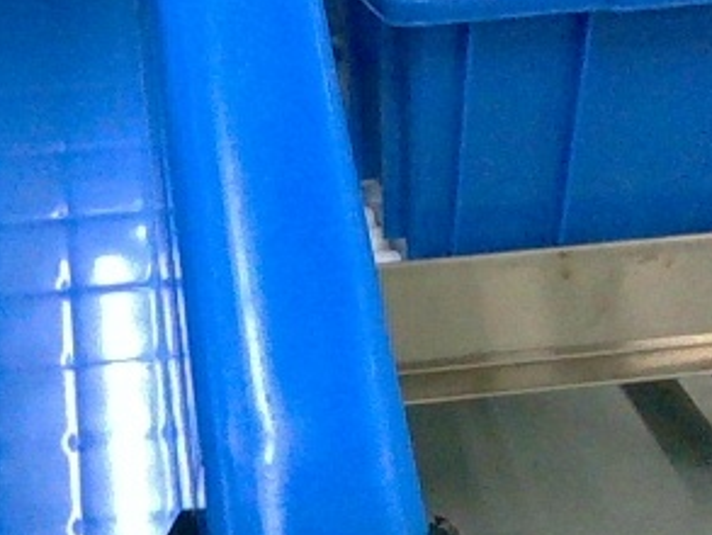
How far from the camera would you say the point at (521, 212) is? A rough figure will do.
The point at (521, 212) sits about 61 cm away.
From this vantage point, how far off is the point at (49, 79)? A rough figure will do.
Roughly 27 cm.
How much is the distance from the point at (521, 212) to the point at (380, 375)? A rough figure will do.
Roughly 53 cm in a straight line.
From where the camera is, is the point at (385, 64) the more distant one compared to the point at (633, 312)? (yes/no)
no
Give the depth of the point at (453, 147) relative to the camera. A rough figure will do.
58 cm or so.
